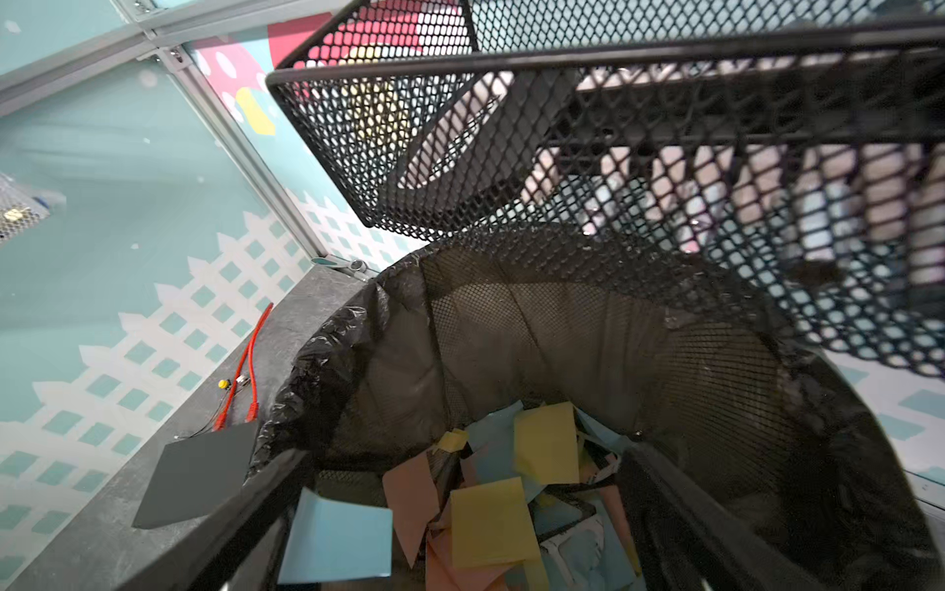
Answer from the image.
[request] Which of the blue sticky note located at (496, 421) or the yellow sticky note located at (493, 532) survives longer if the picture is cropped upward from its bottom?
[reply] the blue sticky note
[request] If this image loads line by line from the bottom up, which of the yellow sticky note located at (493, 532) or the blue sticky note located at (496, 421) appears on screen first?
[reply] the yellow sticky note
